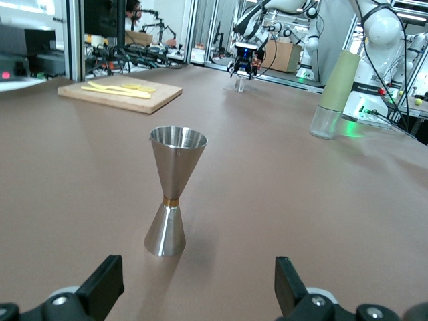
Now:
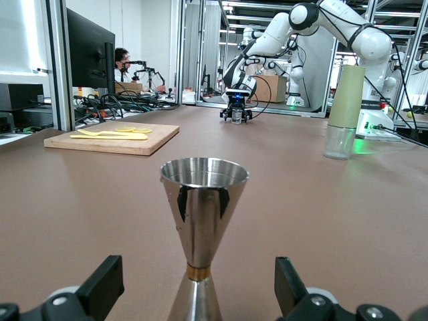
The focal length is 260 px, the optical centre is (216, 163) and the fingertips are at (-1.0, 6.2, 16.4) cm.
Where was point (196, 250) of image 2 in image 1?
[169, 188]
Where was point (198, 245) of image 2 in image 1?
[171, 184]
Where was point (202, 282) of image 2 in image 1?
[172, 209]
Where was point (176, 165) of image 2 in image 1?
[161, 130]
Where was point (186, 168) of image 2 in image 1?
[168, 133]
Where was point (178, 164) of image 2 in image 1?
[163, 130]
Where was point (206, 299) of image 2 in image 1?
[173, 220]
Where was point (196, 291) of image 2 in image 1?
[168, 213]
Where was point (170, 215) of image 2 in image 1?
[155, 164]
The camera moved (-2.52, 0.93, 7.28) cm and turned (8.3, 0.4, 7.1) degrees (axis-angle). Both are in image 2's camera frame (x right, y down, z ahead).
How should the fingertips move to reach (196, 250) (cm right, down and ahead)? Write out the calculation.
Match in image 1: (169, 188)
Lens distortion: small
Corrected for the turn = (169, 188) rotated by (-8.3, -0.4, -7.1) degrees = (172, 233)
Parallax in x = 172 - 196 = -24 px
Pixels from centre = 172 - 216 = -44 px
Depth = (focal length * move right - pixels from centre * move ahead) / parallax = (260 * (-2.52) - (-44) * 7.28) / (-24) = (-655.2 - (-320.32)) / (-24) = -334.88 / (-24) = 14.0 cm
Right of the camera = (x - centre x) * depth / focal length = (196 - 216) * 14.0 / 260 = -1.1 cm
Down from the camera = (y - centre y) * depth / focal length = (250 - 163) * 14.0 / 260 = 4.7 cm
Offset = (right, down, depth) - fingertips = (-1.1, 4.7, 14.0) - (-1.0, 6.2, 16.4) = (-0.1, -1.5, -2.4) cm
Between the fingers? maybe
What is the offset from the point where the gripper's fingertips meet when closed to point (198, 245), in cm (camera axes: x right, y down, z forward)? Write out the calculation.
Match in image 1: (171, 184)
Lens distortion: small
Corrected for the turn = (171, 184) rotated by (-8.3, -0.4, -7.1) degrees = (173, 228)
Parallax in x = 173 - 198 = -25 px
Pixels from centre = 173 - 216 = -43 px
Depth = (focal length * move right - pixels from centre * move ahead) / parallax = (260 * (-2.52) - (-43) * 7.28) / (-25) = (-655.2 - (-313.04)) / (-25) = -342.16 / (-25) = 13.7 cm
Right of the camera = (x - centre x) * depth / focal length = (198 - 216) * 13.7 / 260 = -0.9 cm
Down from the camera = (y - centre y) * depth / focal length = (245 - 163) * 13.7 / 260 = 4.3 cm
Offset = (right, down, depth) - fingertips = (-0.9, 4.3, 13.7) - (-1.0, 6.2, 16.4) = (0.1, -1.9, -2.7) cm
Between the fingers? no
